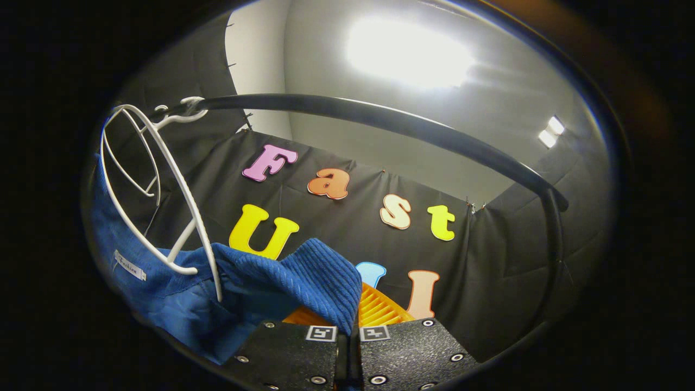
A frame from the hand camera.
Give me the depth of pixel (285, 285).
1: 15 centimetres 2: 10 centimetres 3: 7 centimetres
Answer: 2
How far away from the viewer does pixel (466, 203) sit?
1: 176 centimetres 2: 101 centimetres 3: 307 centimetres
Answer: 2
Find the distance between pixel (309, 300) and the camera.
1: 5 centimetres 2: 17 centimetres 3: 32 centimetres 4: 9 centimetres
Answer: 4
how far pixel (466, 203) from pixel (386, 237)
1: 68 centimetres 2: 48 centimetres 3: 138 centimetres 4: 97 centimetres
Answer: 1
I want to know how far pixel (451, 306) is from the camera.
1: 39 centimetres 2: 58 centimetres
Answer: 2
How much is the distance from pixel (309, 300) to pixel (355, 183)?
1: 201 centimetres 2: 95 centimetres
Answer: 2
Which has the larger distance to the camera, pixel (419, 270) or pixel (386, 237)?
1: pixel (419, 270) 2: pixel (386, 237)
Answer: 2
